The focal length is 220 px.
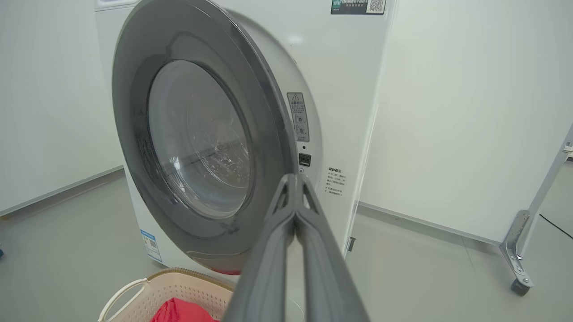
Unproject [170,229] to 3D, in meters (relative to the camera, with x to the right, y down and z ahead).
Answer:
(-0.258, 0.119, 0.490)

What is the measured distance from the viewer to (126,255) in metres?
0.725

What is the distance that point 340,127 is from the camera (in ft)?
1.029

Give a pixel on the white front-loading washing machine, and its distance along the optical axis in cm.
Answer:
(345, 58), 27.9 cm

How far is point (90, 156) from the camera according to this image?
994 mm

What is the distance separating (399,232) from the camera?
0.946 m

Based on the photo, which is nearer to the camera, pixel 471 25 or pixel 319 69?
pixel 319 69

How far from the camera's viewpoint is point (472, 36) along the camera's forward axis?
23.88 inches

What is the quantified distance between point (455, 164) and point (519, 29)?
41.7 cm

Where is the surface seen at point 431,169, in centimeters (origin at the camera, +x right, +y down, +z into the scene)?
(53.7, -2.3, 79.9)

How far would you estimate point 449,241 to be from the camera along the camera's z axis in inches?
35.76

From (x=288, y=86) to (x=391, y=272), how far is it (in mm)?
714

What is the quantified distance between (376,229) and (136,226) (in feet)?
3.240

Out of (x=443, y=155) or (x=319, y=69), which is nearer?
(x=319, y=69)

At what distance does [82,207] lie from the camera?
3.053ft

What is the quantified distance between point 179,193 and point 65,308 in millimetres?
459

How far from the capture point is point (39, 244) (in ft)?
2.373

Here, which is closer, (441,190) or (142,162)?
(142,162)
